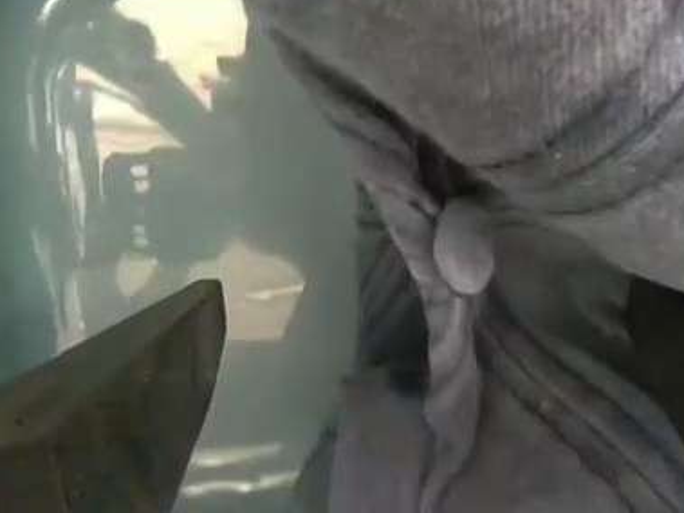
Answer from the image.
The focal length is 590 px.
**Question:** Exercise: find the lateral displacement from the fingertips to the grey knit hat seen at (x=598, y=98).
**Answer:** 0.011 m to the right.

